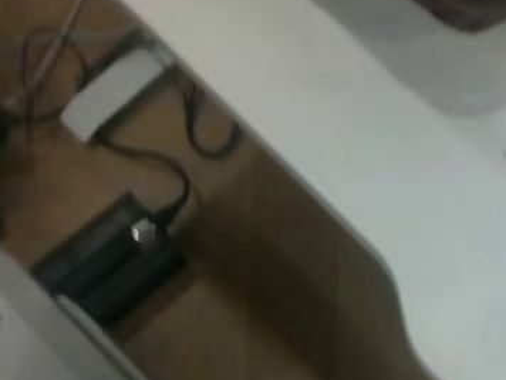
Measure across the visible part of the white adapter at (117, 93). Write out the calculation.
Real size ≈ 6.9 cm
Endpoints: (101, 74), (128, 105)
Apparent size = √((128 − 101)² + (105 − 74)²) = 41 px
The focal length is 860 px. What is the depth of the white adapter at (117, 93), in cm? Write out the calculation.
Depth = focal length × real size / apparent size = 860 × 6.9 / 41 = 144.7 cm
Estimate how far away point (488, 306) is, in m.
0.439
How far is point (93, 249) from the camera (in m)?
1.310
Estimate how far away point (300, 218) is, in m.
1.362
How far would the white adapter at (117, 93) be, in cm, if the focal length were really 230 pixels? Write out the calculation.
Depth = focal length × real size / apparent size = 230 × 6.9 / 41 = 38.7 cm
